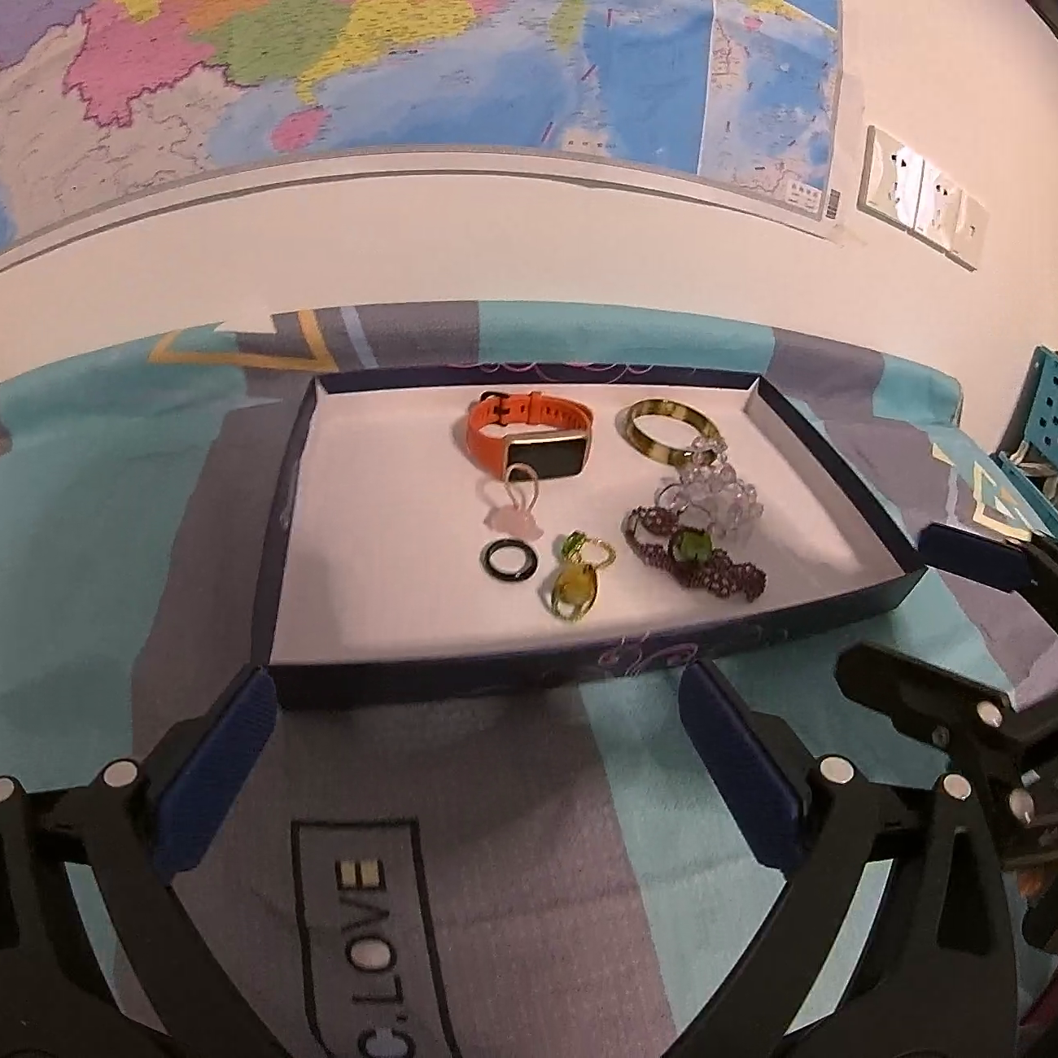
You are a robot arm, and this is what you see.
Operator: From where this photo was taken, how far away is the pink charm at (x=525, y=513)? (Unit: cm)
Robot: 21.8 cm
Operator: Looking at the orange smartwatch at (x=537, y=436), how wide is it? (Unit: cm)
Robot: 6.4 cm
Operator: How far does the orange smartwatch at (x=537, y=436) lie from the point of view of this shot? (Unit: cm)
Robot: 23.2 cm
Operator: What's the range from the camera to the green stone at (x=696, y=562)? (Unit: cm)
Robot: 20.7 cm
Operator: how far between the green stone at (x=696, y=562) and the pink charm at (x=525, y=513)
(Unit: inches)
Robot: 3.2 in
